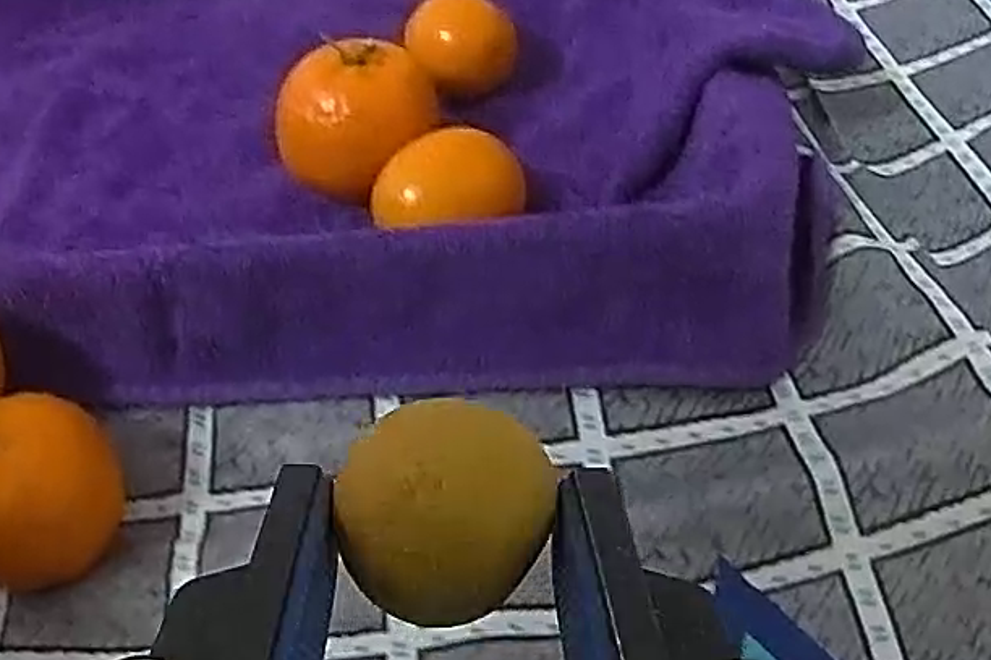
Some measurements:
Locate a smaller yellow-orange fruit and estimate the distance from the camera (mm).
=> (447, 520), 106 mm
